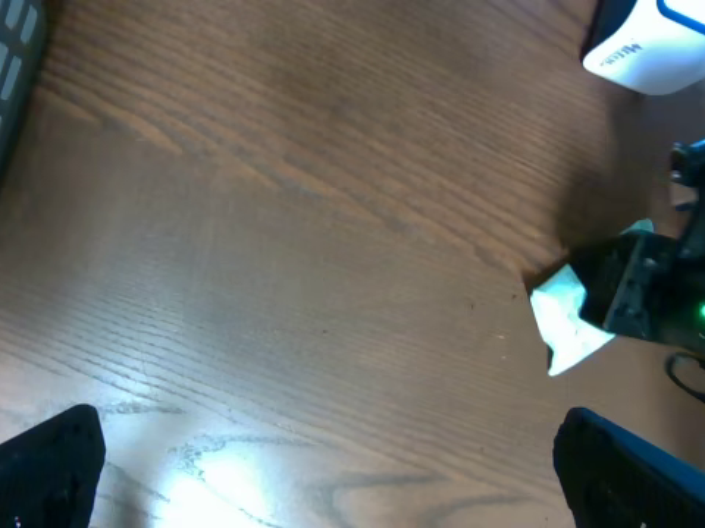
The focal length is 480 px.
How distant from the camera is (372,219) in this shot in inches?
14.97

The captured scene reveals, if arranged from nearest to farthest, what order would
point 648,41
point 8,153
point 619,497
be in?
point 619,497 → point 8,153 → point 648,41

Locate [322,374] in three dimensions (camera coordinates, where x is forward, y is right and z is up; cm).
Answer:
(37.9, -2.5, -8.8)

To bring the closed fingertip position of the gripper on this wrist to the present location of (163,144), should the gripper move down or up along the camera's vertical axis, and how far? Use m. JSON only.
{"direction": "up", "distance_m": 0.121}

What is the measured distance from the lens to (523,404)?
1.391 ft

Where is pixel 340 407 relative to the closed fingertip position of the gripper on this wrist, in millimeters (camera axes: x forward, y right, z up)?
(290, -4, -82)

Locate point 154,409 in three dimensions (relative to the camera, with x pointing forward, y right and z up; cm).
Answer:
(35.0, -14.9, -11.0)

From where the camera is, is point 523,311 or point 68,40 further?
point 523,311

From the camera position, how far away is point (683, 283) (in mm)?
281

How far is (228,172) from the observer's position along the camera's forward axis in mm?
351

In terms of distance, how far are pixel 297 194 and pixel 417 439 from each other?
226 millimetres

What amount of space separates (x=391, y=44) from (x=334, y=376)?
0.872 feet

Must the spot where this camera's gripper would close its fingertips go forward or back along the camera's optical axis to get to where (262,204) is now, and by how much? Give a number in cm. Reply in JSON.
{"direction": "forward", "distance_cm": 26.4}

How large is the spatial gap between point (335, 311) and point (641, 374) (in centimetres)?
29.5

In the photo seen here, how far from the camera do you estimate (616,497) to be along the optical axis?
0.267 feet

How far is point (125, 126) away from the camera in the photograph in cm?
33.2

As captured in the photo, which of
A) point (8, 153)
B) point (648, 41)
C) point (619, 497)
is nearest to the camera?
point (619, 497)

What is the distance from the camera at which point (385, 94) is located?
1.235ft

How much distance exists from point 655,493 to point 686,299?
0.249 m

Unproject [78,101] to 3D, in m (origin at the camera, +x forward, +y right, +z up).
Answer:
(0.323, -0.193, 0.114)

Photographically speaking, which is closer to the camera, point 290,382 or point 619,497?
point 619,497

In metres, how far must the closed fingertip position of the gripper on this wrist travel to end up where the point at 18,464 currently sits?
0.052

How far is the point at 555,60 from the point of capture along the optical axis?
0.410 m

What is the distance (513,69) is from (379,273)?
0.203m

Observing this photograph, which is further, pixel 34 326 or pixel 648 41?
pixel 648 41

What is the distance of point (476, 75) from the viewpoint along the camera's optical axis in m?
0.394

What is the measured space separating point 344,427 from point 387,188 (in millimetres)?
196
